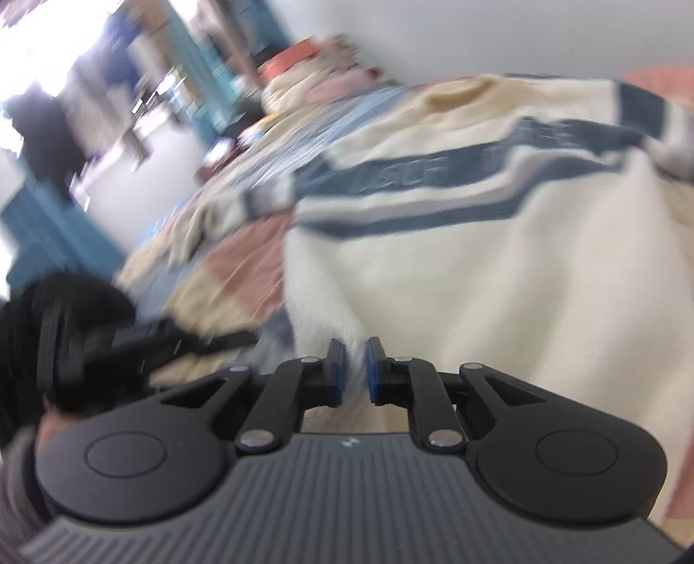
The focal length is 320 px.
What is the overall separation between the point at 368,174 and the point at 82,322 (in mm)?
480

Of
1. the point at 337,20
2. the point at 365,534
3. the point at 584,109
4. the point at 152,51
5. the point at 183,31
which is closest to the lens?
the point at 365,534

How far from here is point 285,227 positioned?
47.5 centimetres

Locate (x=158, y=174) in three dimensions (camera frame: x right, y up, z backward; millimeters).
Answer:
(-1440, 693, -2039)

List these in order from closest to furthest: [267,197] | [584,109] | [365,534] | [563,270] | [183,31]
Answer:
[365,534], [563,270], [584,109], [267,197], [183,31]

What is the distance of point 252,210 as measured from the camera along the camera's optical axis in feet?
1.844

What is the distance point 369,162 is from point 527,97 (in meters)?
0.284

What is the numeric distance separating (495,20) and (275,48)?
149.6cm

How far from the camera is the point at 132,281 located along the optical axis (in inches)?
25.36

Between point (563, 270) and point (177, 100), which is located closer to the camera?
point (563, 270)

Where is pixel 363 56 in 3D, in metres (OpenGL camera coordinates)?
(0.075, 1.356, -1.777)

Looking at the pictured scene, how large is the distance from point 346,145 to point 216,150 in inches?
70.85

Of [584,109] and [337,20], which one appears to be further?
[337,20]

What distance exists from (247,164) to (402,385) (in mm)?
867

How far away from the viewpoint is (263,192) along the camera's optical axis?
0.576 metres

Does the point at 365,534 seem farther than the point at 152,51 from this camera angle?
No

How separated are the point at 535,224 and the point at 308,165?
1.415 ft

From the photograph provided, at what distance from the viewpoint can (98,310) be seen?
1.287ft

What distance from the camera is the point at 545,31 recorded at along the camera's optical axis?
3.287ft

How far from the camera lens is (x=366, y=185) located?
417 mm

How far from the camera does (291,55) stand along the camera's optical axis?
1.726m

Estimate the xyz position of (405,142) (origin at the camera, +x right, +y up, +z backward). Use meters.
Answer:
(0.081, 0.189, -0.463)

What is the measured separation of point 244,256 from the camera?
0.457m
